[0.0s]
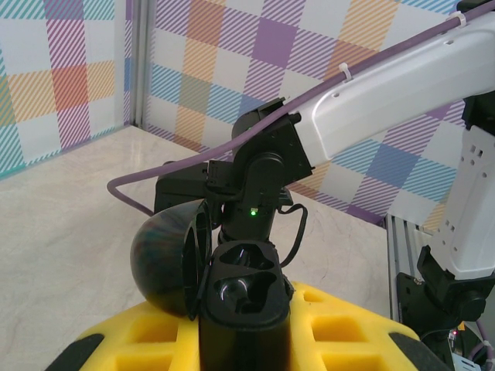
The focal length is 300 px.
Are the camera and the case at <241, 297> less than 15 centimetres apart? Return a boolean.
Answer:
true
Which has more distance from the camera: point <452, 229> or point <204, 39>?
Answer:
point <204, 39>
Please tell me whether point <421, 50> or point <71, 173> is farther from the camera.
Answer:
point <71, 173>
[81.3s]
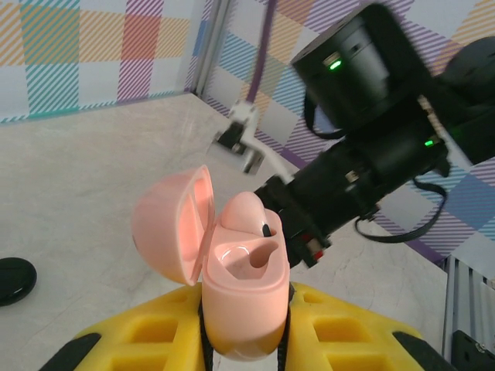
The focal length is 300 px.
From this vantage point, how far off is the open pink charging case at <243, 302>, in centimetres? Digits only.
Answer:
6.5
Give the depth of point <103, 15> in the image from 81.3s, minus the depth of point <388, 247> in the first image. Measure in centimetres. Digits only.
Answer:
-11.8
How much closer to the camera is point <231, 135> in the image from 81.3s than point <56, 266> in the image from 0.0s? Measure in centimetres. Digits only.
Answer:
18.3
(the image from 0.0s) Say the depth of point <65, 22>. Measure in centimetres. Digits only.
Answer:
58.5
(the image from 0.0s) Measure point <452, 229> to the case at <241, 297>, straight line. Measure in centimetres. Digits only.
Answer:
39.8
